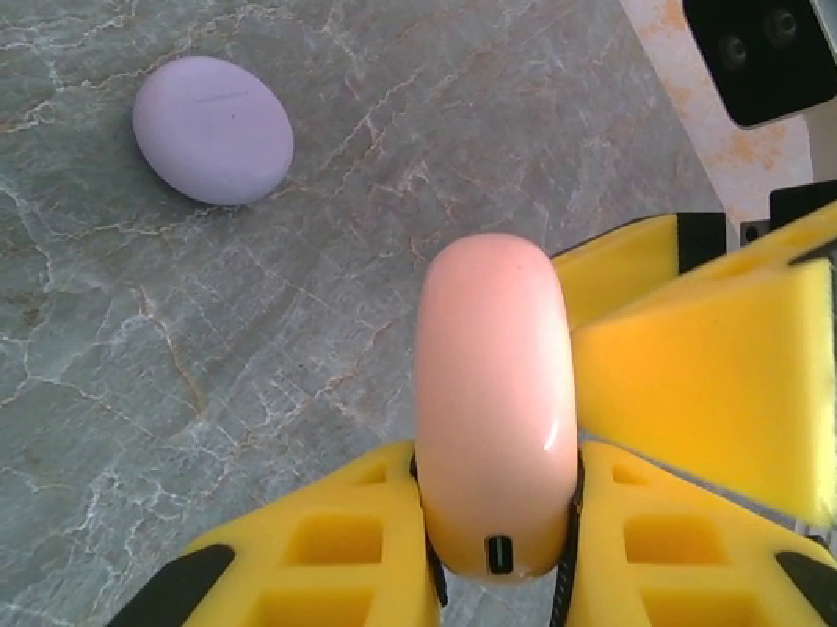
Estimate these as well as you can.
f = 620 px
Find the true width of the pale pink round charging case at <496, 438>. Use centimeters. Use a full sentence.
The true width of the pale pink round charging case at <496, 438> is 2 cm.
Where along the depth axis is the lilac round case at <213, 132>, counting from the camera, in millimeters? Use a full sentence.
The distance between the lens and the lilac round case at <213, 132> is 189 mm.
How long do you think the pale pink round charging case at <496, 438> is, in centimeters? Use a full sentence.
Judging from the image, the pale pink round charging case at <496, 438> is about 4 cm long.
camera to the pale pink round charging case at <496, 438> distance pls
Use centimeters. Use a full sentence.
The pale pink round charging case at <496, 438> sits 7 cm from the camera.
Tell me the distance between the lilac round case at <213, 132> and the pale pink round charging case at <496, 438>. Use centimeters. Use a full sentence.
A straight line from the lilac round case at <213, 132> to the pale pink round charging case at <496, 438> would be 16 cm long.
